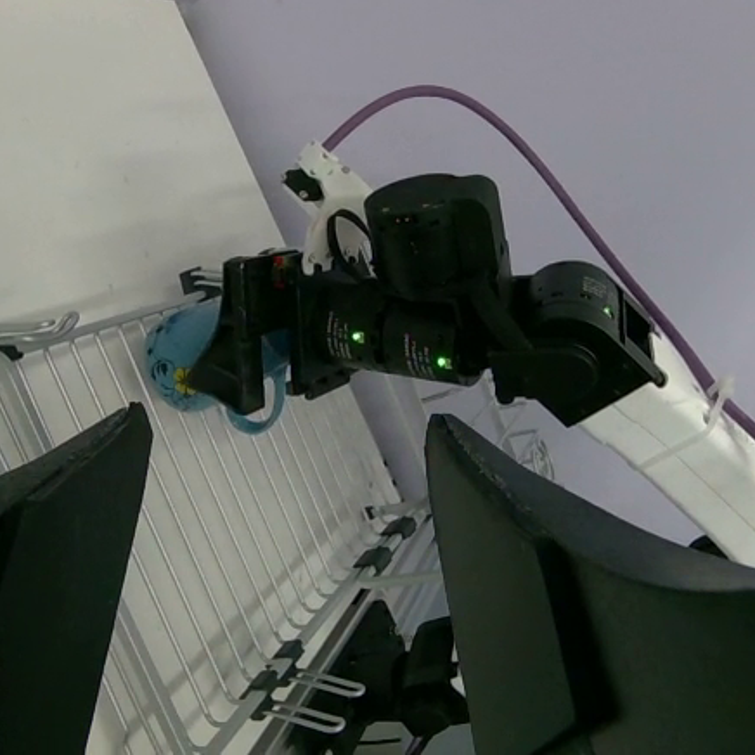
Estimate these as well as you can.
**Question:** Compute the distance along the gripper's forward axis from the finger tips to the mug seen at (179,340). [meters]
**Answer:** About 0.25 meters.

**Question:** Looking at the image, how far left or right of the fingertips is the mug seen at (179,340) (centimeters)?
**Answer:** 10 centimeters to the left.

